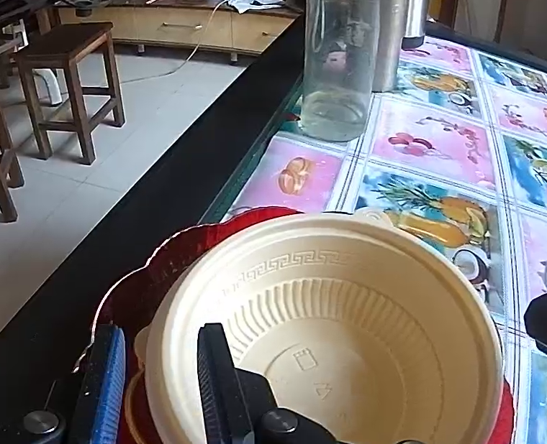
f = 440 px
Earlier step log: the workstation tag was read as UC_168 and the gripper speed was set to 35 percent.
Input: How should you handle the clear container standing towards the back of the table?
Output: Grip it gently around its sides and keep it upright, since there seems to be some liquid inside.
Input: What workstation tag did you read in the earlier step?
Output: UC_168
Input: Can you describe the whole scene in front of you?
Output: A table with a fruit-patterned covering and a dark edge holds a cream bowl, a red dish, a clear container and a shiny metallic cylinder. Beyond the table there are brown wooden stools on a pale tiled floor, with a low wooden cabinet at the back. Parts of a dark gripper show at the bottom of the view.
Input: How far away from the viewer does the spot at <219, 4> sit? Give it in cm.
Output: 214.1 cm
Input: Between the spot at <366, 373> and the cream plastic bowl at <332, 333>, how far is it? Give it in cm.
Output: 2.6 cm
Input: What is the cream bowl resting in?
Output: A red dish with a wavy rim
